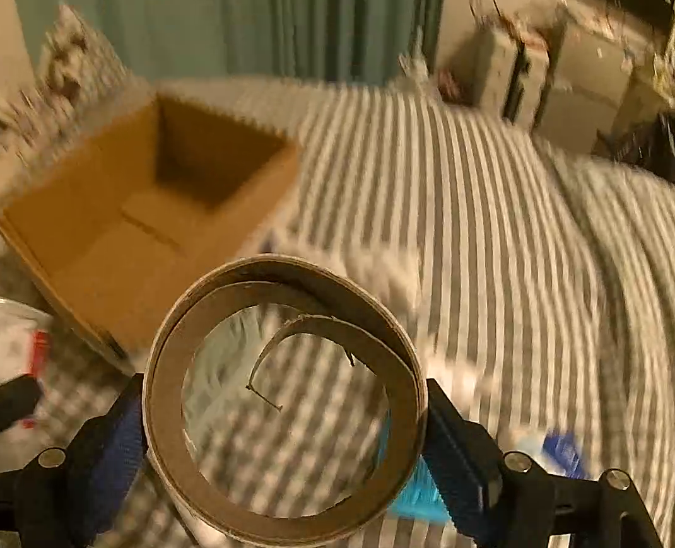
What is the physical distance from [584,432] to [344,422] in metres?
0.204

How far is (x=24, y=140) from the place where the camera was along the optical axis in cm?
37.5

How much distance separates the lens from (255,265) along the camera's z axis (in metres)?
0.122

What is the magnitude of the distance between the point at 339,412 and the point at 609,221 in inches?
15.65

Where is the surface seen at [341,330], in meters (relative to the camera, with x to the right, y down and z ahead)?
(0.002, 0.019, 0.130)

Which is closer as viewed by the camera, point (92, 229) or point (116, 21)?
point (92, 229)

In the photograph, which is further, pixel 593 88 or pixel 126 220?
pixel 593 88

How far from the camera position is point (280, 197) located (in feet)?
1.014

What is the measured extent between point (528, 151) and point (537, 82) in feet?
3.762

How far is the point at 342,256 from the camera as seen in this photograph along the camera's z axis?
302 mm

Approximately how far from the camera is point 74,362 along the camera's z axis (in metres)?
0.263

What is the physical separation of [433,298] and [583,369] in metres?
0.157

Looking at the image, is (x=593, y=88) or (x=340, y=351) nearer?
(x=340, y=351)

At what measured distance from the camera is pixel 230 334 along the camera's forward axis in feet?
0.995

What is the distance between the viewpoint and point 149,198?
0.381 m

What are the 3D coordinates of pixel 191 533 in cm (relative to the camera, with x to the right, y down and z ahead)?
(-8.9, 16.9, 19.8)

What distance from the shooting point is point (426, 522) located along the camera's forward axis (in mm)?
185
